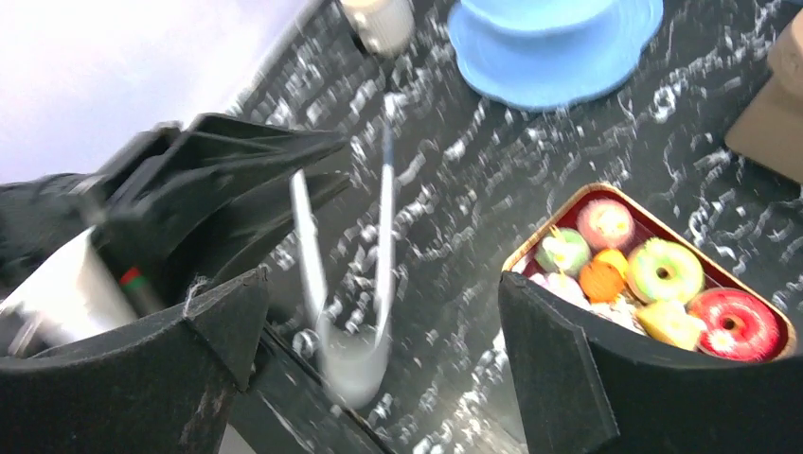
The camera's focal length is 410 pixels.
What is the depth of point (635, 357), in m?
0.067
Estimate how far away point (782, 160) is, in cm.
40.2
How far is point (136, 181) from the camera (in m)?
0.169
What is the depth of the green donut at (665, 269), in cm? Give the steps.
Actual size ≈ 5.9 cm
Edge pixels: (666, 241), (666, 300)
Size in the image = 300 - 241 = 59 px
Distance from the camera = focal length * actual size / size in the image = 410 * 5.9 / 59 = 41.0 cm
